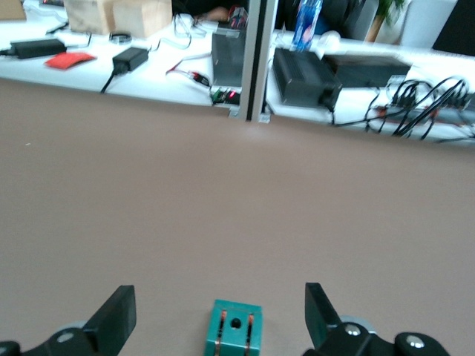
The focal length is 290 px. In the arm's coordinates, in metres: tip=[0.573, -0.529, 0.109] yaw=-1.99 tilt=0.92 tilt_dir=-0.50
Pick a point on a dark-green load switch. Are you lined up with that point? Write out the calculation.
Dark-green load switch: at (234, 330)
Spot straight below the gripper: (216, 335)
Error right in the picture ~ 0.014 m
Error up in the picture ~ 0.004 m
Picture right, in the arm's axes = (cos(yaw), sin(yaw)) = (cos(-1.99), sin(-1.99)) = (-0.407, -0.913)
Picture up, in the arm's axes = (-sin(yaw), cos(yaw)) = (0.913, -0.407)
Move = error right * picture right + error up * picture up = 0.014 * (-0.407, -0.913) + 0.004 * (0.913, -0.407) = (-0.002, -0.014) m
Goal = tip + move = (0.573, -0.529) + (-0.002, -0.014) = (0.571, -0.543) m
Distance to move = sqrt((-0.002)**2 + (-0.014)**2) = 0.014 m
Lined up (within 0.02 m)? 0.014 < 0.02, so yes
